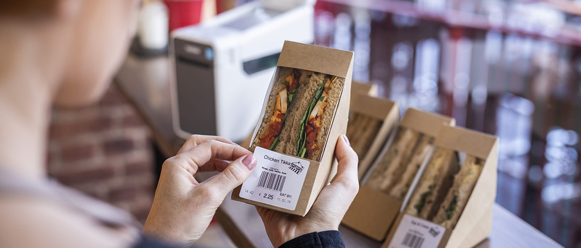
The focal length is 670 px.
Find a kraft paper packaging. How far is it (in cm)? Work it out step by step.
Location: (338, 122)
Endpoints: (300, 215), (324, 47)
Apparent size = sqrt((324 - 300)^2 + (215 - 47)^2) = 170 px
Physical size: about 17.6 cm
Depth = focal length * physical size / apparent size = 670 * 17.6 / 170 = 69.4 cm
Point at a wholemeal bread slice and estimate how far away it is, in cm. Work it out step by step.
Location: (303, 107)
Endpoints: (295, 155), (327, 76)
Apparent size = sqrt((327 - 295)^2 + (155 - 76)^2) = 85 px
Physical size: about 8.9 cm
Depth = focal length * physical size / apparent size = 670 * 8.9 / 85 = 70.2 cm
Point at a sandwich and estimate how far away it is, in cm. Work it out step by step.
Location: (300, 114)
Endpoints: (276, 151), (325, 74)
Apparent size = sqrt((325 - 276)^2 + (151 - 74)^2) = 91 px
Physical size: about 9.5 cm
Depth = focal length * physical size / apparent size = 670 * 9.5 / 91 = 69.9 cm
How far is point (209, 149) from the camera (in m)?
0.71
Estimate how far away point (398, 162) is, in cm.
79.2
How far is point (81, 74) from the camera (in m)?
0.49
